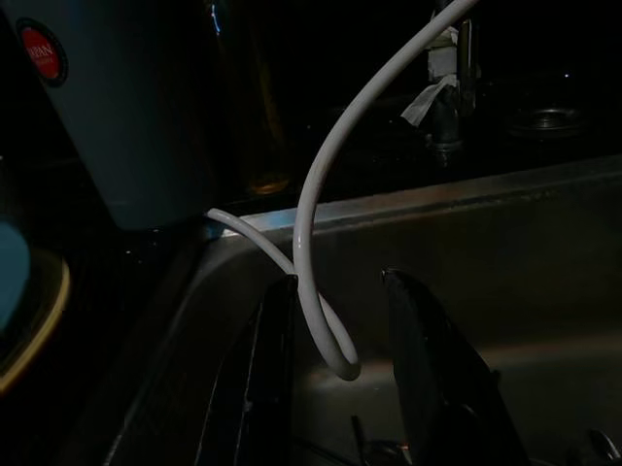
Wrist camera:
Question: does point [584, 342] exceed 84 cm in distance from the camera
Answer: no

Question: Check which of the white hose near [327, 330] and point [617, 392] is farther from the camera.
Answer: point [617, 392]

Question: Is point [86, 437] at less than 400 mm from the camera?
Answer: yes

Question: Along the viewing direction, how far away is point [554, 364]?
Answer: 41.7 cm

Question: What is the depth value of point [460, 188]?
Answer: 38.2 cm

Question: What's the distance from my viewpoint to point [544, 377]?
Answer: 41.2 cm

